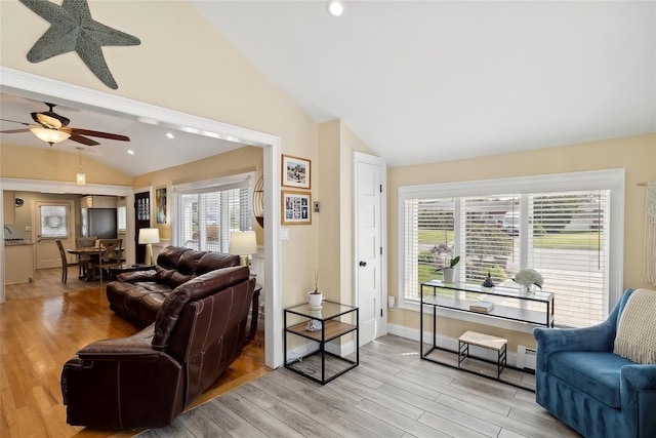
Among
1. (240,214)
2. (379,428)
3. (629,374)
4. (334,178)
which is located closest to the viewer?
(629,374)

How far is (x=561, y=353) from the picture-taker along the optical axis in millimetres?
2262

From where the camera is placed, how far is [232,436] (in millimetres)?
2113

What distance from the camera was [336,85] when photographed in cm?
292

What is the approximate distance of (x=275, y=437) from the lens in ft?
6.90

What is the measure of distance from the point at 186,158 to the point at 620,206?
19.6 ft

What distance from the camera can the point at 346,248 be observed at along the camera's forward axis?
134 inches

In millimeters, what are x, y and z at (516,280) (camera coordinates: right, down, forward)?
(1767, 578, 2879)

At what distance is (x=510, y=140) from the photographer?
297 centimetres

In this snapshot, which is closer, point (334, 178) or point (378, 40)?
point (378, 40)

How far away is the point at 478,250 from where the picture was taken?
11.0 feet

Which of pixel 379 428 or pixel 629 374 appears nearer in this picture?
pixel 629 374

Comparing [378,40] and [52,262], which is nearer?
[378,40]

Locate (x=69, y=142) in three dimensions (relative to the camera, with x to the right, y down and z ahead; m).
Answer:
(-4.77, -1.42, 5.65)

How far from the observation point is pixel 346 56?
260cm

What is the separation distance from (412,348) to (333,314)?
1.25m

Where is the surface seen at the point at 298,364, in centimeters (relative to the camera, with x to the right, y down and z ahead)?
(-30, 151, 318)

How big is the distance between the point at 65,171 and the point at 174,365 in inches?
261

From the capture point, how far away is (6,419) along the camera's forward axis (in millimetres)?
2271

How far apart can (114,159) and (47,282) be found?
341cm

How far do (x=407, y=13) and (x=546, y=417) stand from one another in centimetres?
311

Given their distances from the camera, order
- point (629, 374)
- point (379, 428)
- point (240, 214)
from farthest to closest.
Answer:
point (240, 214)
point (379, 428)
point (629, 374)

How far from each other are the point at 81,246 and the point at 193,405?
25.0 ft
